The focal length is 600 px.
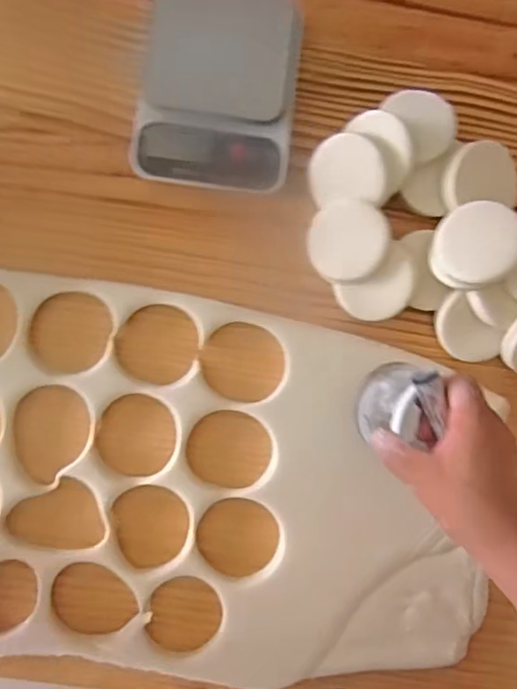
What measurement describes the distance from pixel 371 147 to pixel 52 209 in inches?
11.05

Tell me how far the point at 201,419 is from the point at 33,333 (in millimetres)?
157

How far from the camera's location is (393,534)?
0.50m

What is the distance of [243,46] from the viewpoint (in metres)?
0.52

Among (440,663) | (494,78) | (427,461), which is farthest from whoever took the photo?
(494,78)

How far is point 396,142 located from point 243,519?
13.37 inches

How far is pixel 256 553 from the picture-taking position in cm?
50.0

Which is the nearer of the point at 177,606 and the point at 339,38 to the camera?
the point at 177,606

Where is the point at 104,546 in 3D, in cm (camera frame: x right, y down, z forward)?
(-12.4, 16.8, 49.6)

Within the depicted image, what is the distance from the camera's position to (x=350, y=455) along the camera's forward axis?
0.51 m

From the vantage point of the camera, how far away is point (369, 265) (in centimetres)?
50.1

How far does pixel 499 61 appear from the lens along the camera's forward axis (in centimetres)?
54.3

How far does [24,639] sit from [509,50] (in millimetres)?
660

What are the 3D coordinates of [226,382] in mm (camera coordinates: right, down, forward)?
(-25, 34, 517)

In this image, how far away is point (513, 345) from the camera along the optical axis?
1.604 feet

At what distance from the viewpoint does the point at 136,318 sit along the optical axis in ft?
1.70

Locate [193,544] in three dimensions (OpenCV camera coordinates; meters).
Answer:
(-0.053, 0.170, 0.499)

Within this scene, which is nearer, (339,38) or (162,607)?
(162,607)

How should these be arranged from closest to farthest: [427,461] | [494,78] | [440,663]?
[427,461]
[440,663]
[494,78]

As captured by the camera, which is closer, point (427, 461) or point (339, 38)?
point (427, 461)

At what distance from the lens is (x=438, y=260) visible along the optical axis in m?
0.49

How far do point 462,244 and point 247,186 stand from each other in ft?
0.61

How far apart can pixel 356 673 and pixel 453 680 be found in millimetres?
85
